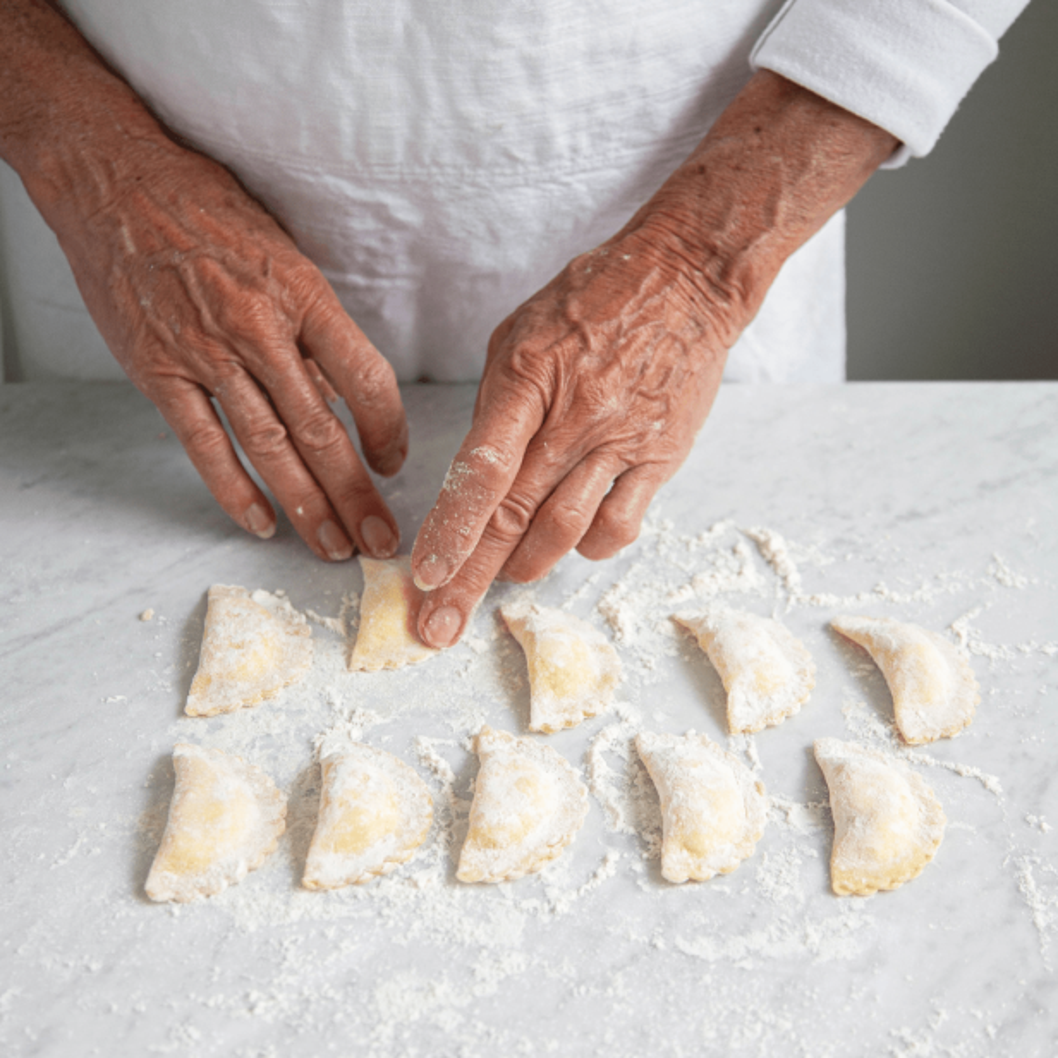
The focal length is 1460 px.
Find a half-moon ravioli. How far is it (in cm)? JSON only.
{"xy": [876, 818], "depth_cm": 56.0}
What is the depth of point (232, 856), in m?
0.56
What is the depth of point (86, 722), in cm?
60.8
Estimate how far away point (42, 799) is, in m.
0.58
